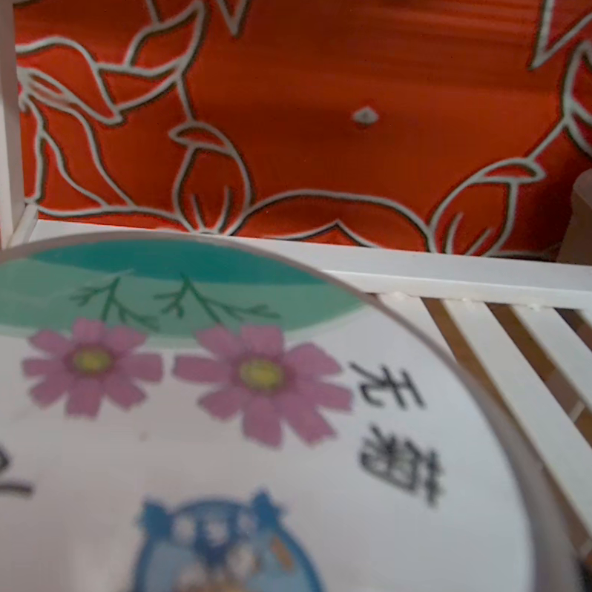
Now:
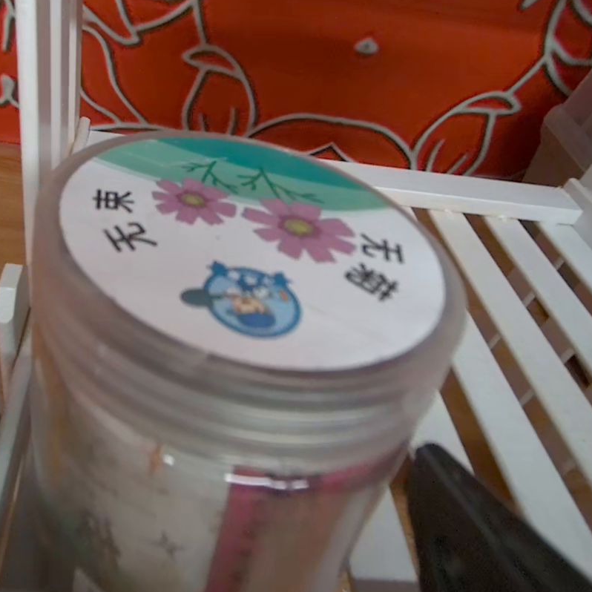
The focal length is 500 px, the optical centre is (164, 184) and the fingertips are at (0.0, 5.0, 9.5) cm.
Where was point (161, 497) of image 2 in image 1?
out of view
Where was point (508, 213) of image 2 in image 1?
[541, 300]
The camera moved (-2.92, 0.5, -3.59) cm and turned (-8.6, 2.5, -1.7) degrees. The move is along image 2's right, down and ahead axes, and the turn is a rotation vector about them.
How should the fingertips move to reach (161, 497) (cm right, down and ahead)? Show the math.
Same point in image 1: out of view, so can't triangulate
Depth by eye ~ 8.0 cm
Right of the camera ~ -0.1 cm
Down from the camera ~ 4.7 cm
From the fingertips = (right, down, depth) - fingertips = (-0.1, 4.7, 8.0) - (0.0, 5.0, 9.5) = (-0.1, -0.3, -1.5) cm
Is that point where the fingertips would close? maybe
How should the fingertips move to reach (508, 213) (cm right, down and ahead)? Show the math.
Same point in image 1: (541, 300)
Lens distortion: small, but non-square pixels can throw off triangulation
Depth by eye ~ 27.7 cm
Right of the camera = (x - centre x) * depth / focal length = (508 - 164) * 27.7 / 500 = 19.1 cm
Down from the camera = (y - centre y) * depth / focal length = (213 - 184) * 27.7 / 500 = 1.6 cm
From the fingertips = (right, down, depth) - fingertips = (19.1, 1.6, 27.7) - (0.0, 5.0, 9.5) = (19.1, -3.4, 18.2) cm
Is that point where the fingertips would close? no
